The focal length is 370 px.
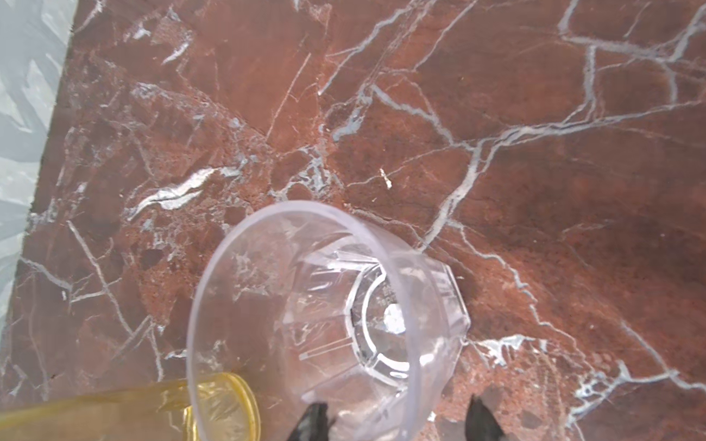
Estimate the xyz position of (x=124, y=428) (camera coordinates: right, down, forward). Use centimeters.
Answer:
(-9.6, 8.3, 17.1)

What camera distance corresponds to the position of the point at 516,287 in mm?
160

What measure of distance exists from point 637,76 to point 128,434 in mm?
260

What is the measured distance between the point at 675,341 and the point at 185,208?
295 millimetres

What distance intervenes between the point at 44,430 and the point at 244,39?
233 mm

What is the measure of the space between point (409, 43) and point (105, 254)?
0.296 meters

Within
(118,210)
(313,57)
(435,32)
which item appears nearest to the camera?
(435,32)

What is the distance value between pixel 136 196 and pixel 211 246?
100 millimetres

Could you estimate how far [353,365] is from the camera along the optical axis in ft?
0.629

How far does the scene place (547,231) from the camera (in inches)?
6.13

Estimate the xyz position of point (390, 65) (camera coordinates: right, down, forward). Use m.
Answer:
(0.022, -0.083, 0.207)

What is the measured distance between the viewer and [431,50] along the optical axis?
19.4 cm

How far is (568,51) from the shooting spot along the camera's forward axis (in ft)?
0.517

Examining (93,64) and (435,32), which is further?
(93,64)

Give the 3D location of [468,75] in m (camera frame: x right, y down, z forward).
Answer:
(0.060, -0.070, 0.182)

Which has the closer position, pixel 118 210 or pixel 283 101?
pixel 283 101

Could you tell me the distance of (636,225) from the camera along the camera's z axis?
5.45 inches

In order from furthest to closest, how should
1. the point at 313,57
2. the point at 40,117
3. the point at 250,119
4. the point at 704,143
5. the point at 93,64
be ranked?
the point at 40,117
the point at 93,64
the point at 250,119
the point at 313,57
the point at 704,143

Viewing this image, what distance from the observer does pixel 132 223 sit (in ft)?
1.041

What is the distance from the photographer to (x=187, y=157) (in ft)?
0.955

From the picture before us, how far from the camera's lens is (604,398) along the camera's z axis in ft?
0.456

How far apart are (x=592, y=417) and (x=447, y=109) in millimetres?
144

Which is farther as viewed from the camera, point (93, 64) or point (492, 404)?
point (93, 64)
